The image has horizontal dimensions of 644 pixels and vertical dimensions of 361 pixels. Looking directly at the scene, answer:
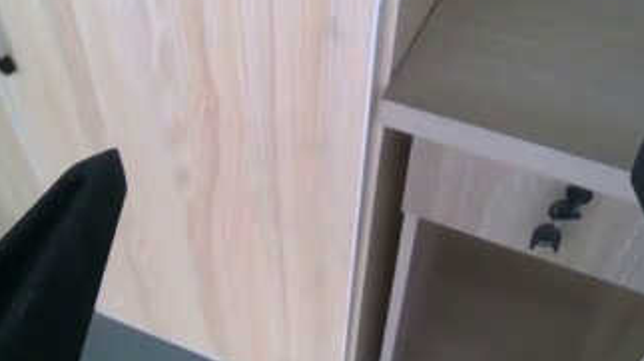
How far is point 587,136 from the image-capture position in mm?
525

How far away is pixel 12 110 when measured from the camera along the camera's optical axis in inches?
32.45

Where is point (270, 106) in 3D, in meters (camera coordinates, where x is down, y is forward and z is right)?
(-0.068, 0.619, -0.050)

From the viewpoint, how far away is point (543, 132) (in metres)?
0.53

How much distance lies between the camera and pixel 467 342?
3.361 ft

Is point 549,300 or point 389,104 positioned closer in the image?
point 389,104

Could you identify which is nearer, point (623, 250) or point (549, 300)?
point (623, 250)

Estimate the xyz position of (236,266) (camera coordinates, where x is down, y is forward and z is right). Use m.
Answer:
(0.110, 0.842, -0.112)

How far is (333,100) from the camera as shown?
0.58 m

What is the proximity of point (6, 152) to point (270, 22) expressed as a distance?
21.20 inches

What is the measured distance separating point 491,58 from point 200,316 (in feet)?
2.01

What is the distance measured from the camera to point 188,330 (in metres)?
1.05

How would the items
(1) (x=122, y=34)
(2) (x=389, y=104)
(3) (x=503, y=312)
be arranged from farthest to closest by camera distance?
(3) (x=503, y=312), (1) (x=122, y=34), (2) (x=389, y=104)

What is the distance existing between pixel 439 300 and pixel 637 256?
1.717 ft

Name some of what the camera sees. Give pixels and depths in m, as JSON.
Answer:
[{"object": "cabinet door", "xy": [194, 124], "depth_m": 0.686}]

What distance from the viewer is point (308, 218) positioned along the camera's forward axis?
710 mm

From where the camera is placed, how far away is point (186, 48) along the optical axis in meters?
0.62

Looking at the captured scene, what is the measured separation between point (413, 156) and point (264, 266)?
291 millimetres
